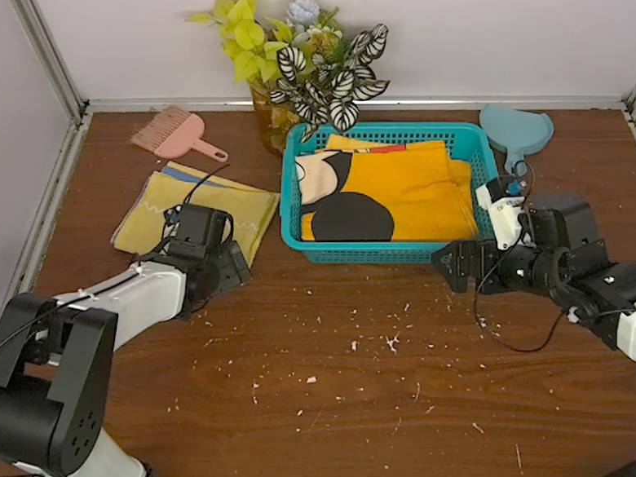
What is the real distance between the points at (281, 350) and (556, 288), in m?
0.44
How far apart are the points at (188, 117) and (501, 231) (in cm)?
70.6
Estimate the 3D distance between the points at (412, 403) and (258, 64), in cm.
55.6
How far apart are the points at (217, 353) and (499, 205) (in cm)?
47.9
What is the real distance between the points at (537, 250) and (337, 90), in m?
0.41
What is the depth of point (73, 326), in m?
0.51
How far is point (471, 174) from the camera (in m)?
1.04
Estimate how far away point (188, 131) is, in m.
1.20
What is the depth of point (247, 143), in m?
1.17
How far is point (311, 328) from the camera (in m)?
0.93
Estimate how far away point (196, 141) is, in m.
1.18
